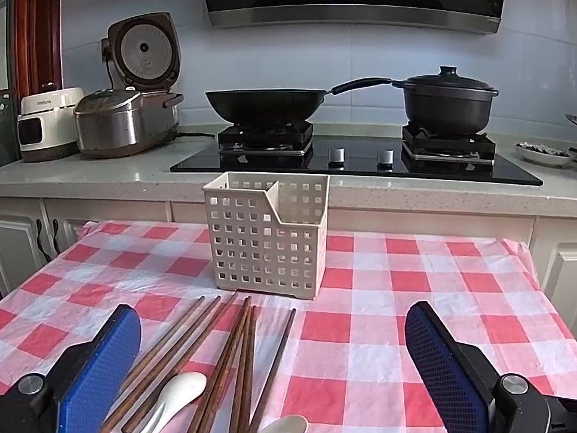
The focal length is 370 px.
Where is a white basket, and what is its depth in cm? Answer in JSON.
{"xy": [265, 219], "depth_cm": 44.4}
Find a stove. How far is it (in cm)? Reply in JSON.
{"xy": [288, 149], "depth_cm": 85.6}
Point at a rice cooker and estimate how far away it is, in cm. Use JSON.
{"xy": [46, 117], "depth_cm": 97.1}
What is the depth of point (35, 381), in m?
0.070
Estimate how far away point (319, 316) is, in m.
0.437
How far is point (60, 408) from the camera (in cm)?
6.6
